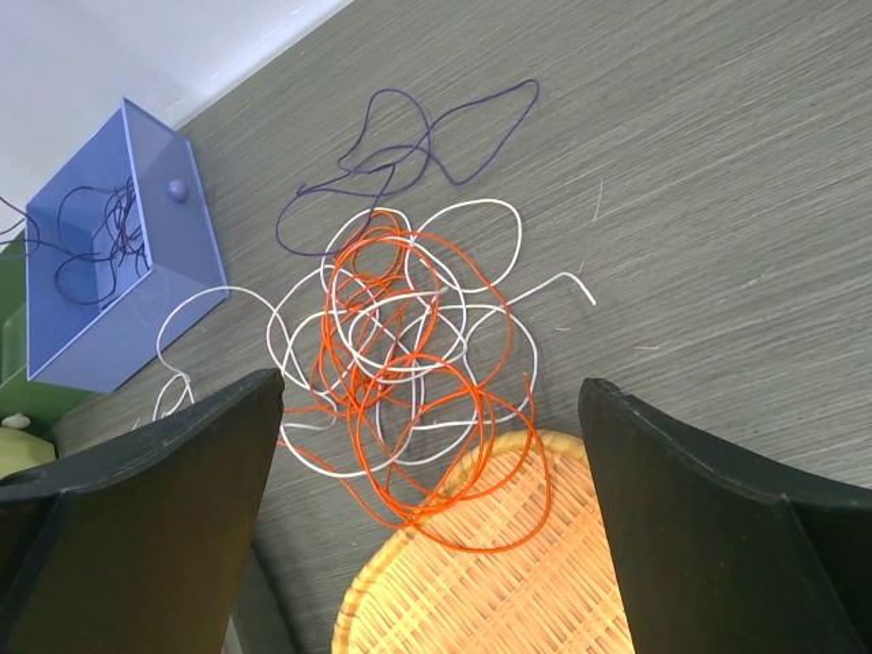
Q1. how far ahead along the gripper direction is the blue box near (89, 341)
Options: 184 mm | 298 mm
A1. 184 mm

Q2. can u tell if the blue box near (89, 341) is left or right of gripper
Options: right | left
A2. left

